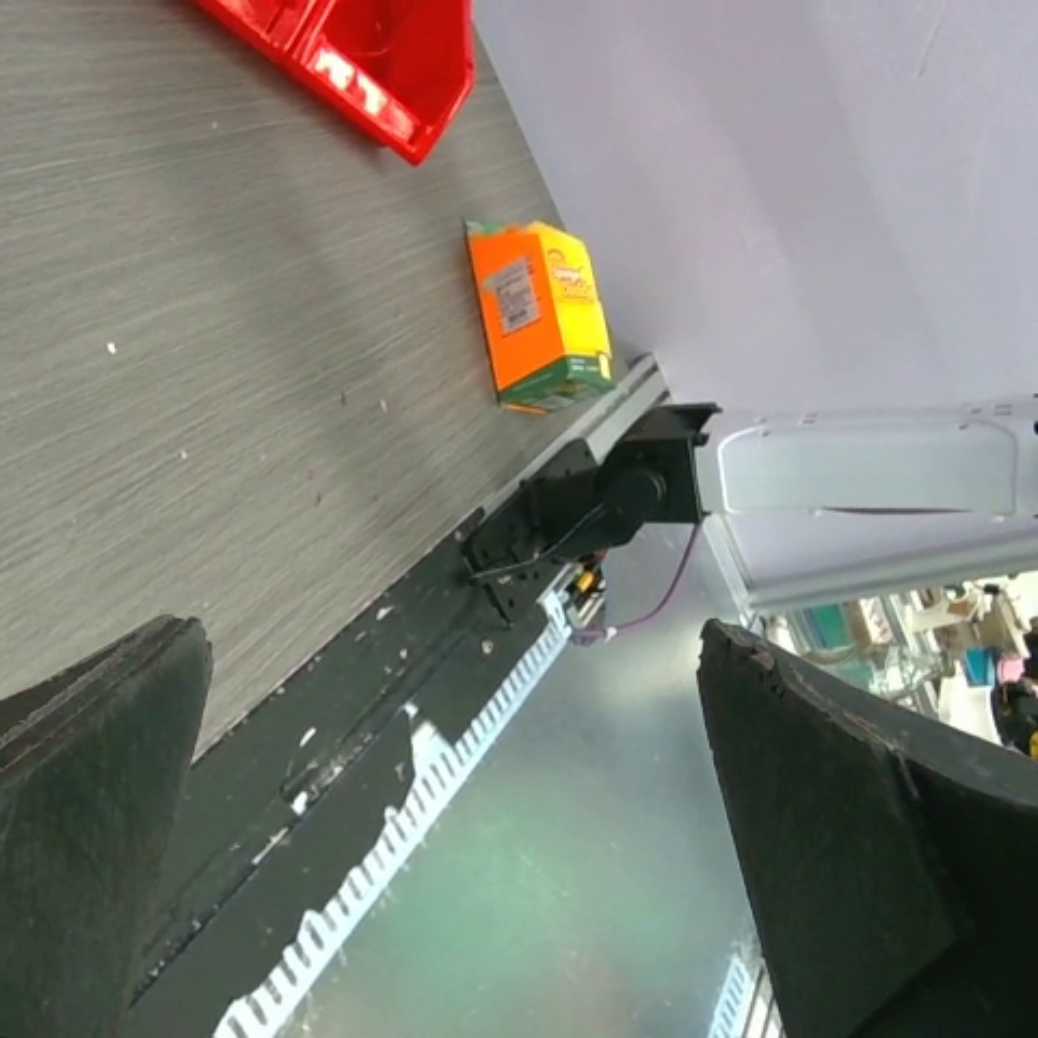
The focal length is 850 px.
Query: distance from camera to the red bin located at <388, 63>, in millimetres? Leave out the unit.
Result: 636
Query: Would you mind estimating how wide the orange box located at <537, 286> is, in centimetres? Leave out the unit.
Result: 8.9
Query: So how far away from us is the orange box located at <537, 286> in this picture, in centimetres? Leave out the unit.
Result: 62.9
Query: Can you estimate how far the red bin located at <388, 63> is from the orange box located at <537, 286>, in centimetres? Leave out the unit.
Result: 20.4
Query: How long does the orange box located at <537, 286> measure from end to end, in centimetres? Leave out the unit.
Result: 14.2
